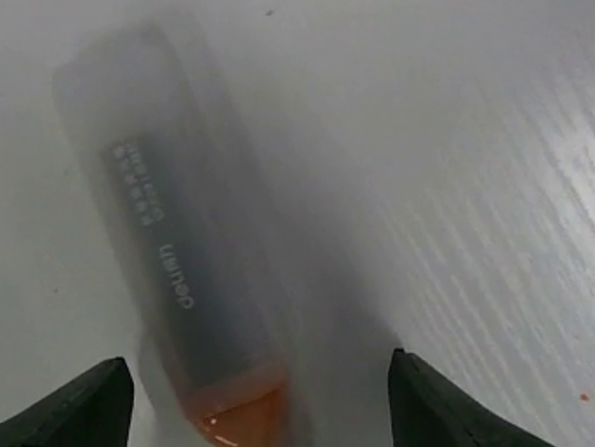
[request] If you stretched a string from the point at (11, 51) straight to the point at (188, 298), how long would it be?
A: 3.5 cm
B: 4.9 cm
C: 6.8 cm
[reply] C: 6.8 cm
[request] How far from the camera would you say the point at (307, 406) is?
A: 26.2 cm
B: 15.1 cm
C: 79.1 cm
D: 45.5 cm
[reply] B: 15.1 cm
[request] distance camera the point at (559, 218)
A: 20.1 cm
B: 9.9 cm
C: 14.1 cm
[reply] C: 14.1 cm
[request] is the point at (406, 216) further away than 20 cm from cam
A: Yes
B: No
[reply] B: No
